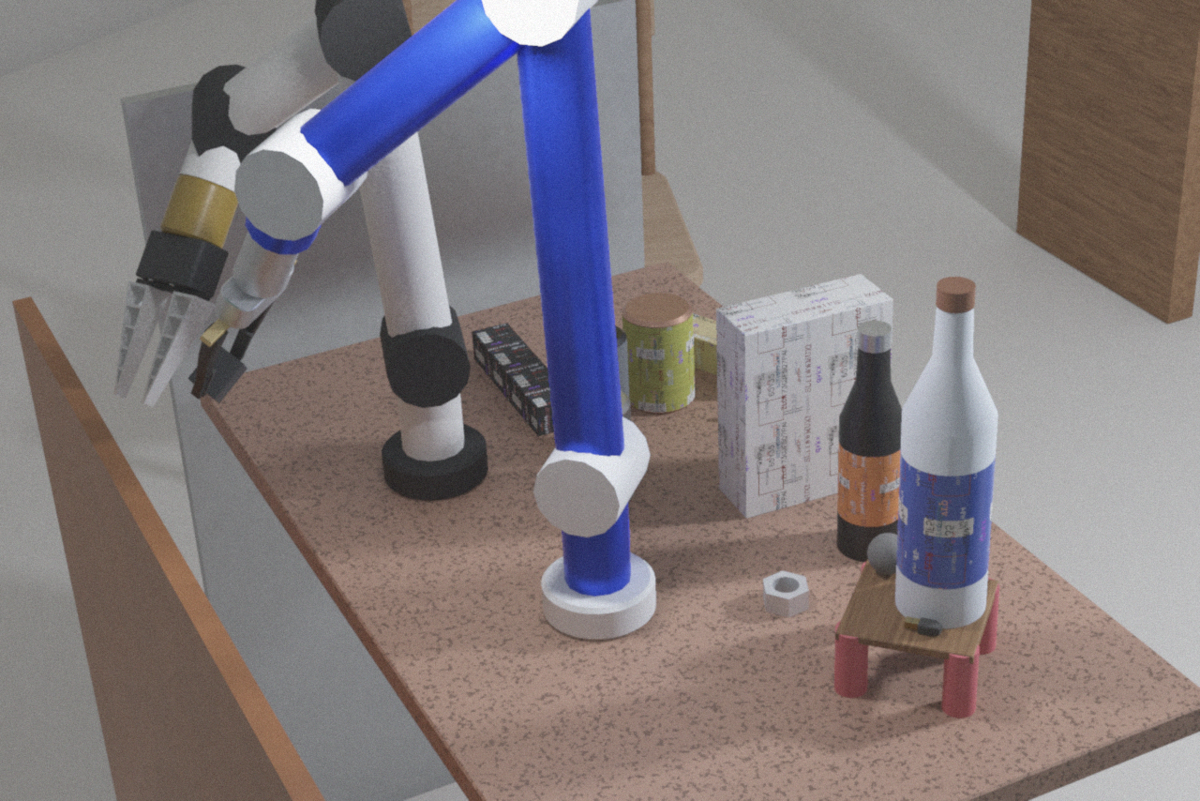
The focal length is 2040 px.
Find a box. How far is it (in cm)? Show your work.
Location: (788, 389)
Opposite edges: (804, 288), (807, 501)
Span in the image = √((807 - 804)² + (501 - 288)²) = 213 px
Physical span ≈ 21.1 cm
Distance = focal length × physical span / span in the image = 2040 × 21.1 / 213 = 202.1 cm
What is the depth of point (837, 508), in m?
1.905
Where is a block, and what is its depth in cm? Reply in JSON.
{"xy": [223, 374], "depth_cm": 185.3}
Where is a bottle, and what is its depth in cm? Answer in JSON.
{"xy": [869, 447], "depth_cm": 183.9}
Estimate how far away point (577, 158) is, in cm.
160.9
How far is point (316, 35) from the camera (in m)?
1.827
